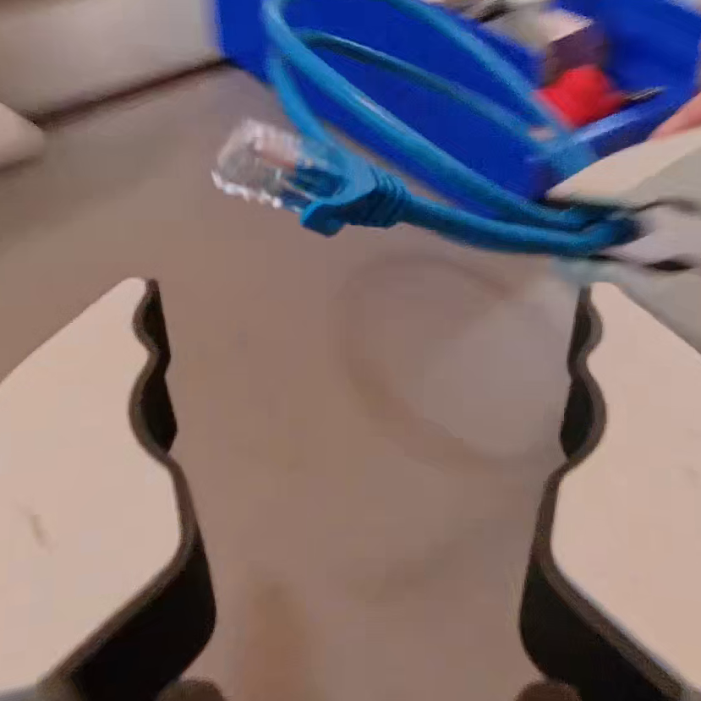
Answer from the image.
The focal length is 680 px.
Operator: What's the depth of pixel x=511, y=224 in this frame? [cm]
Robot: It's about 17.2 centimetres away.
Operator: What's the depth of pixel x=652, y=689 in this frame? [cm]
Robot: It's about 6.2 centimetres away.
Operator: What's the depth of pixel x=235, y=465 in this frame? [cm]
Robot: It's about 24.6 centimetres away.
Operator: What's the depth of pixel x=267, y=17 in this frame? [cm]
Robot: It's about 20.5 centimetres away.
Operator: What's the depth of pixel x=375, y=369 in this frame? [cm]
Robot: It's about 29.1 centimetres away.
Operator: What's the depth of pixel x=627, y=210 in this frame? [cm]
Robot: It's about 19.7 centimetres away.
